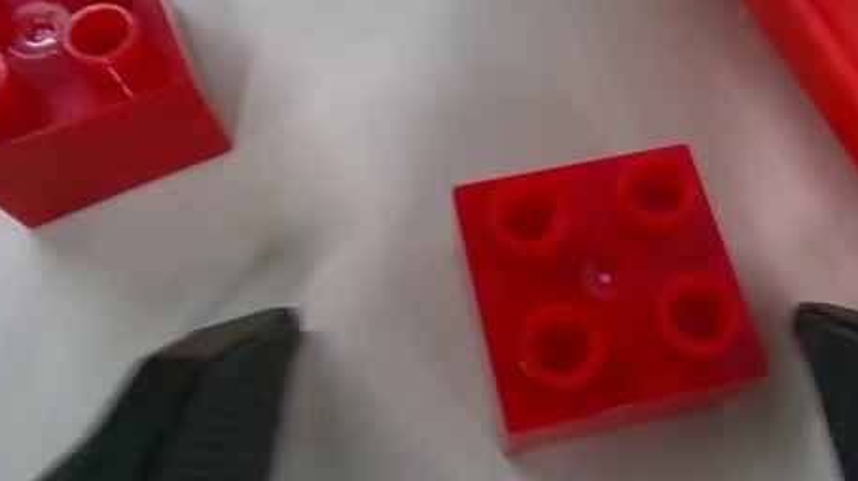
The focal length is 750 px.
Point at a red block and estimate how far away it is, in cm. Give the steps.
Position in the image: (616, 326)
Opposite edges: (482, 320), (731, 269)
Span in pixels = sqrt((731 - 482)**2 + (320 - 269)**2) = 254 px
True span ~ 3.1 cm
Depth = focal length * true span / span in pixels = 750 * 3.1 / 254 = 9.2 cm
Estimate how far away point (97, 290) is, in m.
0.111
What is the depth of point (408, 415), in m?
0.104
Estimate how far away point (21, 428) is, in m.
0.103
